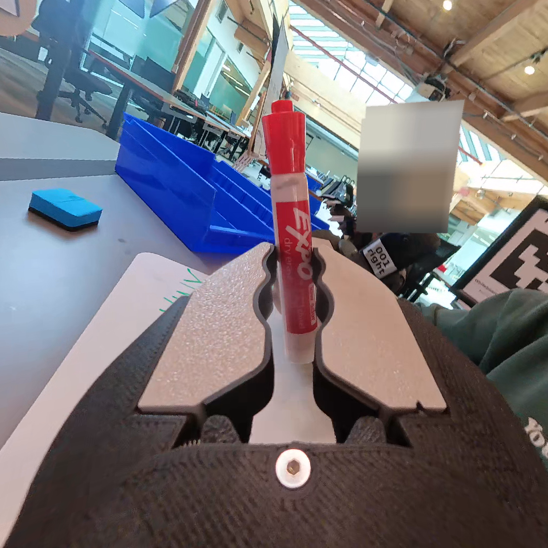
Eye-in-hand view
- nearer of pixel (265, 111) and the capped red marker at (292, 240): the capped red marker at (292, 240)
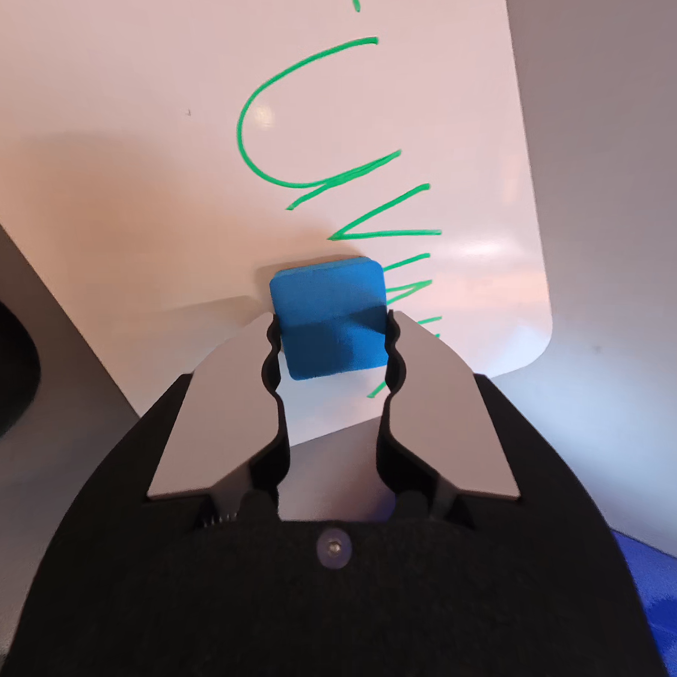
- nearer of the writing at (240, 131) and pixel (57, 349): the writing at (240, 131)
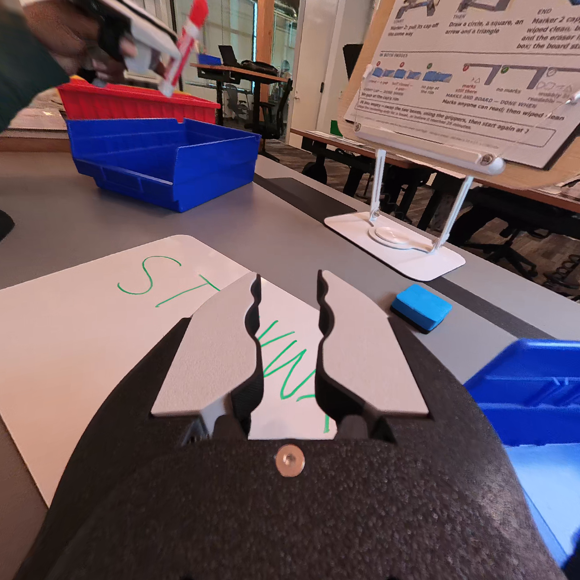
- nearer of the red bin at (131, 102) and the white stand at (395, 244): the white stand
